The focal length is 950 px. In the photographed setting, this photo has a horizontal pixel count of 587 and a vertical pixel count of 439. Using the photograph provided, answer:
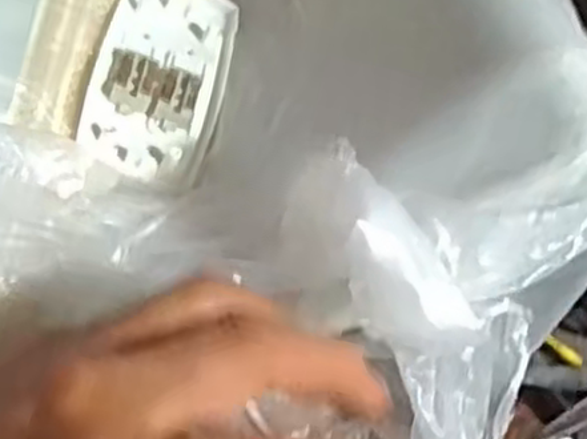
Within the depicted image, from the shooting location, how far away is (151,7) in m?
0.417

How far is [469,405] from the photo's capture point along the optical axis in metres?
0.327

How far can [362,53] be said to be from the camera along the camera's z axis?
1.169ft

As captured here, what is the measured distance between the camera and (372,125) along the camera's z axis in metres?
0.337

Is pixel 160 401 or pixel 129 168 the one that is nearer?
pixel 160 401

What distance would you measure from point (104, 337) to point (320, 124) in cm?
13.2

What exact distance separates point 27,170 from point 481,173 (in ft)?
0.507

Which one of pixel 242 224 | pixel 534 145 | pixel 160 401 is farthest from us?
pixel 242 224

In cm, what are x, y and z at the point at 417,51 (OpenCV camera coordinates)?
(4.3, -5.9, 33.5)

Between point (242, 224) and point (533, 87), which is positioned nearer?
point (533, 87)

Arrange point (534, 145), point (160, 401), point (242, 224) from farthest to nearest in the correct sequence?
1. point (242, 224)
2. point (534, 145)
3. point (160, 401)

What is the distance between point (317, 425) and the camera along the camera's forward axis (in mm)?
352

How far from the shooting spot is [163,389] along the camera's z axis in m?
0.246

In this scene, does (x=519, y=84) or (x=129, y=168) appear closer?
(x=519, y=84)

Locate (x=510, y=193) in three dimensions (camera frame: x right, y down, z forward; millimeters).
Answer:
(67, -8, 300)

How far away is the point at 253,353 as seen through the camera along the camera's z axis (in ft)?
0.853

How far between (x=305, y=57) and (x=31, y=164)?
120 mm

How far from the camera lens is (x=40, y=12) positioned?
37.4cm

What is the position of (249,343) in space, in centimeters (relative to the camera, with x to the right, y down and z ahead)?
(-1.2, 3.4, 26.0)

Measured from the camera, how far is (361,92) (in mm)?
349

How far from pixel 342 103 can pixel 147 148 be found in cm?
8.3

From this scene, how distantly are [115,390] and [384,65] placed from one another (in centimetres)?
16.4

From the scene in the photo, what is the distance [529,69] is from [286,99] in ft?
0.335
